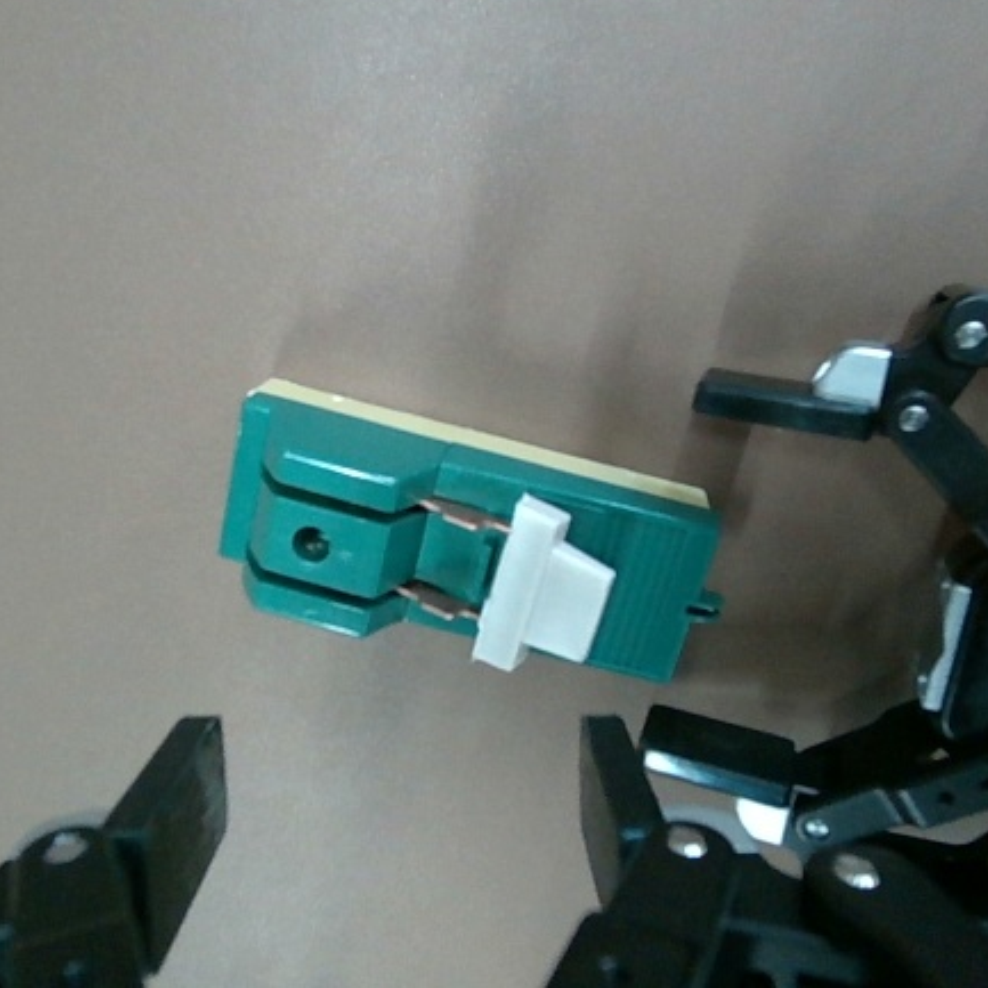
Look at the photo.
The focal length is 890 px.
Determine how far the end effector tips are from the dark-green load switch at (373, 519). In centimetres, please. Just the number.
5.2

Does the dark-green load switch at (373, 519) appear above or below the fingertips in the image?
above

